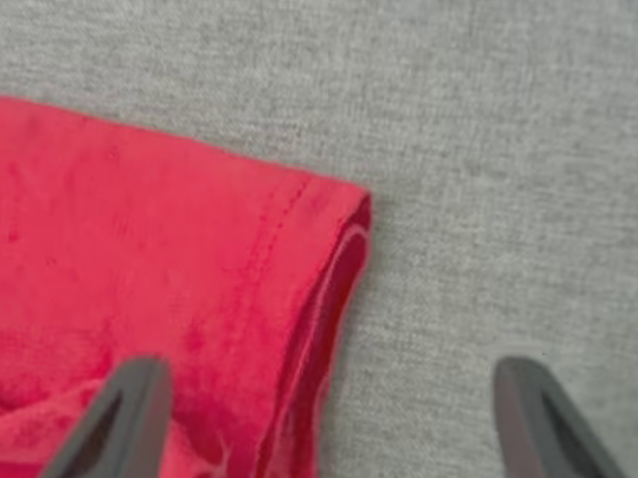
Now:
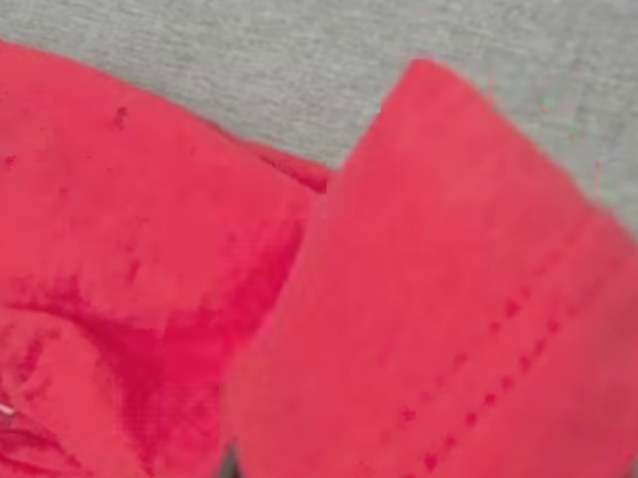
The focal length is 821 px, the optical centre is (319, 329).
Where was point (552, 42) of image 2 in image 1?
out of view
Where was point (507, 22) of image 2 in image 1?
out of view
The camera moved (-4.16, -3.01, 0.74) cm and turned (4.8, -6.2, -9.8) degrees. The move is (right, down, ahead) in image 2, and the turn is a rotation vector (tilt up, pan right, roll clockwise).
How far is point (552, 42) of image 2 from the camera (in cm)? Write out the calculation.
Match in image 1: out of view, so can't triangulate
Depth: about 19.1 cm
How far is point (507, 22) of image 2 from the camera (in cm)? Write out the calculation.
Match in image 1: out of view, so can't triangulate
Depth: about 19.5 cm
